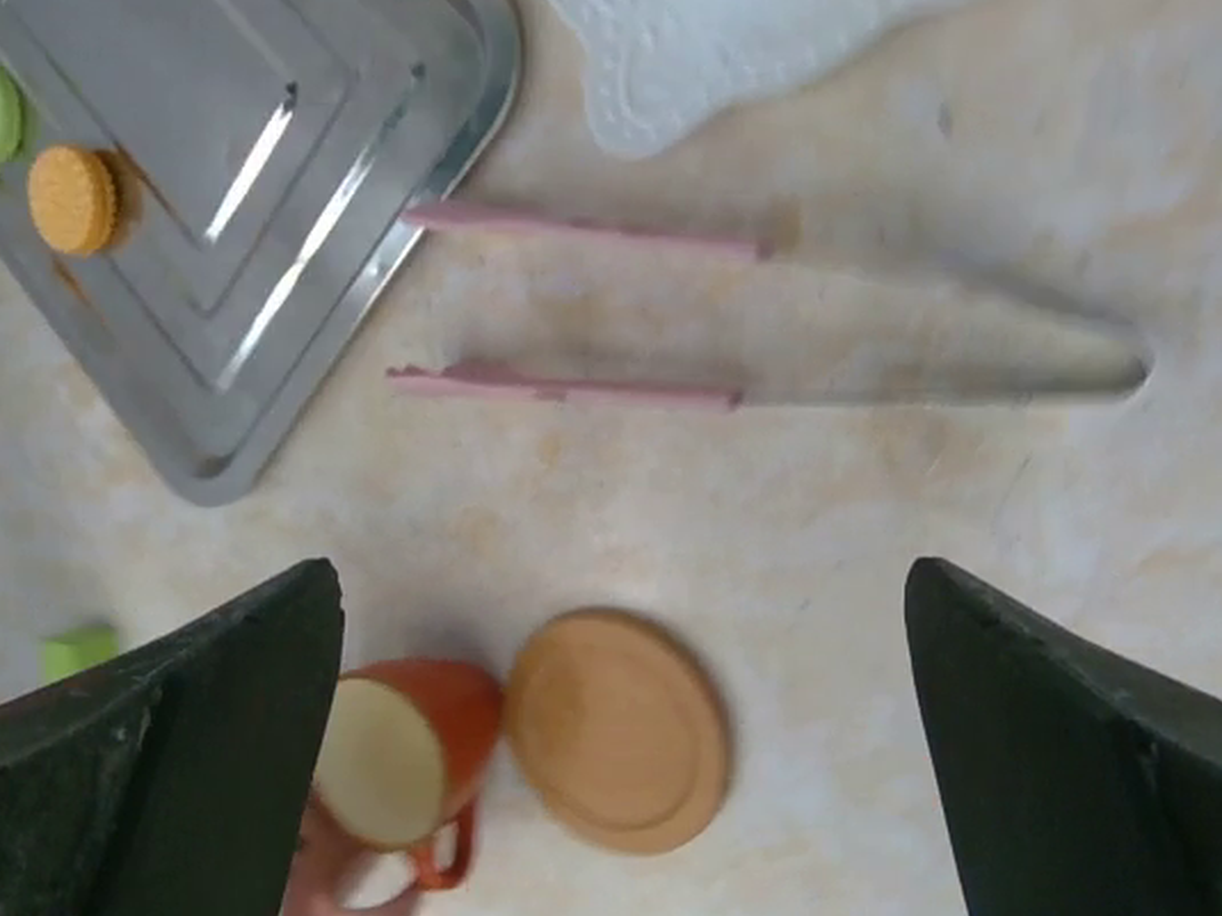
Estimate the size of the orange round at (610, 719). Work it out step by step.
Real size: about 9.0 cm
Endpoints: (544, 627), (693, 835)
Size in the image = sqrt((693 - 544)^2 + (835 - 627)^2) = 256 px
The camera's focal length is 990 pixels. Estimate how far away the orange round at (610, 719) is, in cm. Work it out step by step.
Depth = focal length * real size / size in the image = 990 * 9.0 / 256 = 34.8 cm
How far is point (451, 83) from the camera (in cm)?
35.0
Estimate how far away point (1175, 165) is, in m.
0.258
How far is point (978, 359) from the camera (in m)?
0.286
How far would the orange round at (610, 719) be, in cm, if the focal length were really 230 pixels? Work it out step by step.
Depth = focal length * real size / size in the image = 230 * 9.0 / 256 = 8.1 cm
